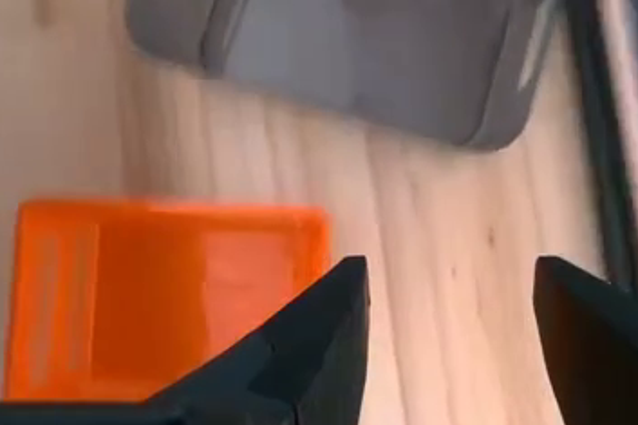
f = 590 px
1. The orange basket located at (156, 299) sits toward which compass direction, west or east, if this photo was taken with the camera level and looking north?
West
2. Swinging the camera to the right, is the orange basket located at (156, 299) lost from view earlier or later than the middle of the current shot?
Earlier
